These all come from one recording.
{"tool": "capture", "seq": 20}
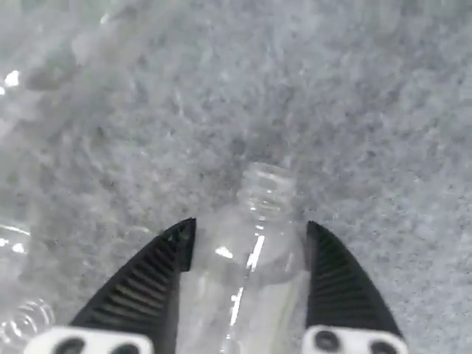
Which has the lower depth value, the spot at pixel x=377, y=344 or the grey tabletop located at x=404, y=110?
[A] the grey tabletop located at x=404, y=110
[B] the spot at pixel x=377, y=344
B
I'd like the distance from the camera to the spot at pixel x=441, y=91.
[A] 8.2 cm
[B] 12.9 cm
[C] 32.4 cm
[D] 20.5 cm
B
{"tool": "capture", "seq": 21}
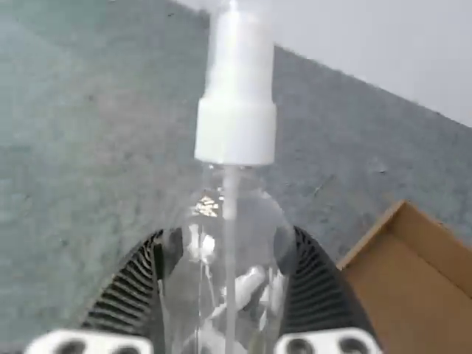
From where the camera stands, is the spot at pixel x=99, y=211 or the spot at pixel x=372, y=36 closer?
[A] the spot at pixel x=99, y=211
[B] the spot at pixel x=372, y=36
A
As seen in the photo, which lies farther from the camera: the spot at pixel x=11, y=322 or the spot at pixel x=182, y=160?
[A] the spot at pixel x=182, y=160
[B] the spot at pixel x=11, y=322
A
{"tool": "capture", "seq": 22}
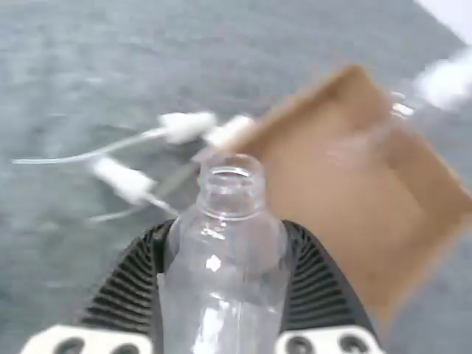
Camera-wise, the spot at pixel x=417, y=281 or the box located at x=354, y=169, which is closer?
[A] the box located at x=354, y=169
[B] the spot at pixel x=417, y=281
B
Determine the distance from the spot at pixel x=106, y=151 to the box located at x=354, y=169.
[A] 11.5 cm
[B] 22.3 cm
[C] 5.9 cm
B
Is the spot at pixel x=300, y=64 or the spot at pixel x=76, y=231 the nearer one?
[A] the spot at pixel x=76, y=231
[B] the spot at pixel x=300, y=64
A
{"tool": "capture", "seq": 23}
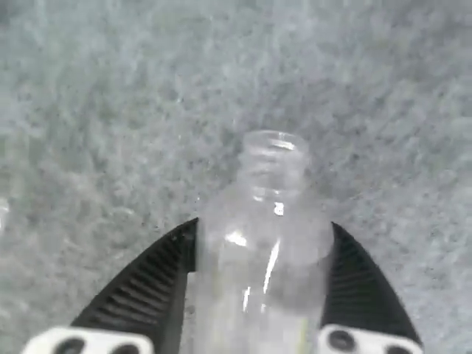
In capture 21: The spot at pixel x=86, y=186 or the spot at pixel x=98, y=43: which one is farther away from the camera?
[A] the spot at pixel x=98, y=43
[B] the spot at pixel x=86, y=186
A
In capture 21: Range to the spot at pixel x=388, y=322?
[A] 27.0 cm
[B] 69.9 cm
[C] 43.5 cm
A
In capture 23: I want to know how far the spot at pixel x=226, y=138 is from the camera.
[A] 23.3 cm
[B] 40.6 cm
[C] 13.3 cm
C
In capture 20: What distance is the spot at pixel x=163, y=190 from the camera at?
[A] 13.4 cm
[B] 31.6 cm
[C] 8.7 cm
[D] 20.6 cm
A
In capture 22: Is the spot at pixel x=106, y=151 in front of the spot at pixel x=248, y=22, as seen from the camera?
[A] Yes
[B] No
A
